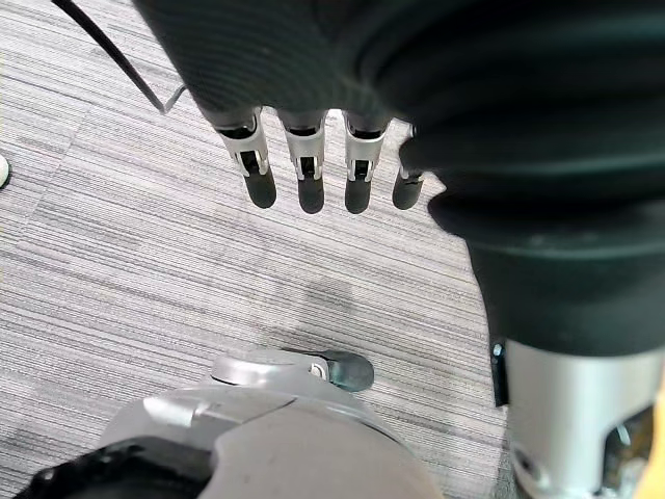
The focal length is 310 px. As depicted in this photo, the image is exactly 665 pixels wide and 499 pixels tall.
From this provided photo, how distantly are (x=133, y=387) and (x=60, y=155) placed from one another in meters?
0.428

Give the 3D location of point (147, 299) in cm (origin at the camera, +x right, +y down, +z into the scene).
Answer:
(-33.1, 6.9, 53.6)

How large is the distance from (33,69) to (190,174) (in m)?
0.359

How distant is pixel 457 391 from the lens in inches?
22.92

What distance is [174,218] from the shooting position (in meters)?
0.569

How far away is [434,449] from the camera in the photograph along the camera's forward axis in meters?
0.555

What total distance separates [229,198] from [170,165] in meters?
0.121

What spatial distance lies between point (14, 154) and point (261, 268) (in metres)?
0.477

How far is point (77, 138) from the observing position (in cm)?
57.0

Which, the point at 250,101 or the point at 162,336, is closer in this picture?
the point at 250,101

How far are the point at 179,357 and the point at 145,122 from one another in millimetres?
438

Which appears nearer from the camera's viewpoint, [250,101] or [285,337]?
[250,101]

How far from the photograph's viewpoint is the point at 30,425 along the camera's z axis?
0.473 m

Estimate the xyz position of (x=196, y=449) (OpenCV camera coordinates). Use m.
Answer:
(-0.045, 0.059, 0.099)

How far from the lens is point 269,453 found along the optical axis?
0.323ft

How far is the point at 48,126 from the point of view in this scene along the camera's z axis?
0.566 m

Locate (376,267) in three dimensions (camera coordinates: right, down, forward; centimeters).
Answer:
(6.7, 1.6, 60.9)

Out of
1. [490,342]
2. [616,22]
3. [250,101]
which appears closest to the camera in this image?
[616,22]

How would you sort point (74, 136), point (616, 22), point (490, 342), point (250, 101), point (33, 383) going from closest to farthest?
1. point (616, 22)
2. point (490, 342)
3. point (250, 101)
4. point (33, 383)
5. point (74, 136)

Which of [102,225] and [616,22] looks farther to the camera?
[102,225]

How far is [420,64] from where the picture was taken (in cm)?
5.4

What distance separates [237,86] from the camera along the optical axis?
3.28 inches

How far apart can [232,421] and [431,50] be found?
0.443ft
